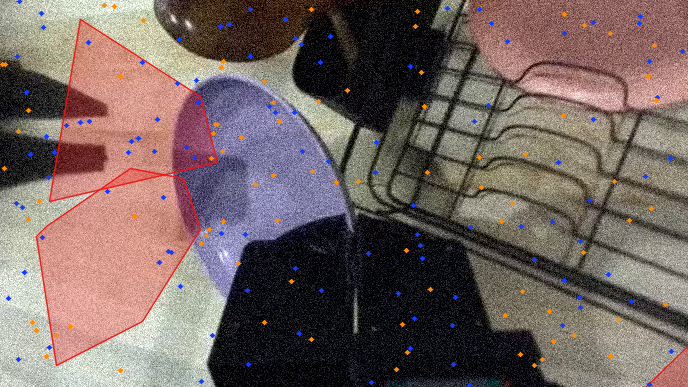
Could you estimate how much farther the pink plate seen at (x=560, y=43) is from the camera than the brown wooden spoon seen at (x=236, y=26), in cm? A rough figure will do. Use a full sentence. The depth gap between the brown wooden spoon seen at (x=236, y=26) and the farther pink plate seen at (x=560, y=43) is 8 cm.
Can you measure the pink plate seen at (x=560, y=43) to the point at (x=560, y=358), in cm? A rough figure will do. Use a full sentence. The straight-line distance between the pink plate seen at (x=560, y=43) and the point at (x=560, y=358) is 26 cm.
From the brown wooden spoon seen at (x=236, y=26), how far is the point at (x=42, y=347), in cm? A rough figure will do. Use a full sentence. A straight line from the brown wooden spoon seen at (x=236, y=26) to the point at (x=42, y=347) would be 60 cm long.
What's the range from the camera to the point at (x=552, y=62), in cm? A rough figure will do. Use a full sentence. Along the camera's viewing axis, the point at (x=552, y=62) is 31 cm out.
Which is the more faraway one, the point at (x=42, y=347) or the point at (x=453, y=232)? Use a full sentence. When the point at (x=42, y=347) and the point at (x=453, y=232) are compared by camera distance, the farther is the point at (x=42, y=347).
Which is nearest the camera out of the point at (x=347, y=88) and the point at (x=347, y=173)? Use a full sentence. Comparing the point at (x=347, y=88) and the point at (x=347, y=173), the smaller distance from the camera belongs to the point at (x=347, y=88).
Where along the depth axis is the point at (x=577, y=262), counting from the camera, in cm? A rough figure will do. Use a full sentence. The camera is separated from the point at (x=577, y=262) by 33 cm.
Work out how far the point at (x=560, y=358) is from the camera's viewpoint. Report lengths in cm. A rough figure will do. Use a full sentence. The point at (x=560, y=358) lies at roughly 32 cm from the camera.
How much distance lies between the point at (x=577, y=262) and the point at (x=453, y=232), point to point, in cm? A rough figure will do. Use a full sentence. The point at (x=453, y=232) lies at a distance from the point at (x=577, y=262) of about 10 cm.
